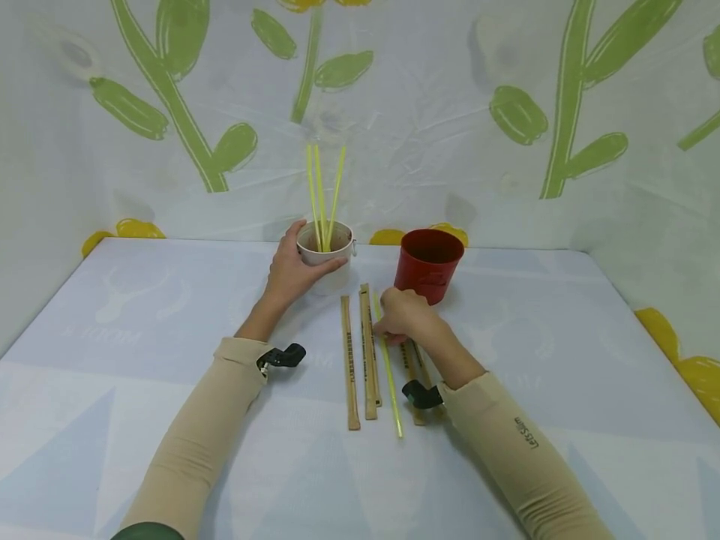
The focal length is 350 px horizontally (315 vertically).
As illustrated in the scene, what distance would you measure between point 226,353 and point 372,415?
0.209 metres

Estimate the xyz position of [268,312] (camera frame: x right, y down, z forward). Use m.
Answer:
(-0.126, 0.065, 0.475)

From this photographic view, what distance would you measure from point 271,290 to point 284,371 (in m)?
0.133

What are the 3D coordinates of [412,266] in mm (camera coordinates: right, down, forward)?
(80, -6, 547)

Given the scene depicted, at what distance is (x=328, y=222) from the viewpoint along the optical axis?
23.11 inches

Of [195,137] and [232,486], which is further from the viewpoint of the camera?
[195,137]

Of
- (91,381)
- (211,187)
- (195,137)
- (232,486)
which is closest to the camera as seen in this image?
(232,486)

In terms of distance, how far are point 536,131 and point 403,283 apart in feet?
1.147

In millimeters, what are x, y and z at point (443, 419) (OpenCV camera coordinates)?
(108, 217, 467)

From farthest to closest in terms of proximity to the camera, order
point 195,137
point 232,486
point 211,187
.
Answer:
point 211,187 → point 195,137 → point 232,486

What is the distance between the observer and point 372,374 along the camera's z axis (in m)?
0.507

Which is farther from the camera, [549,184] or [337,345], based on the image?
[549,184]

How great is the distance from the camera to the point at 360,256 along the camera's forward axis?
0.730 metres

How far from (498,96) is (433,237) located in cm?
25.4

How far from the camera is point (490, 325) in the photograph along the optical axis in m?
0.588

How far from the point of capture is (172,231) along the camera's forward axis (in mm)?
692

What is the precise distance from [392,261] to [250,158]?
340mm

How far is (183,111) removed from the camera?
0.533 meters

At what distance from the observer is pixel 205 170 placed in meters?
0.602

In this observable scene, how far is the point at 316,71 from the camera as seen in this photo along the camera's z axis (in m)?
0.515

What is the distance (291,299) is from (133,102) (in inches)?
16.52

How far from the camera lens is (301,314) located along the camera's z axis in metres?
0.589

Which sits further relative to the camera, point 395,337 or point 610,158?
point 610,158
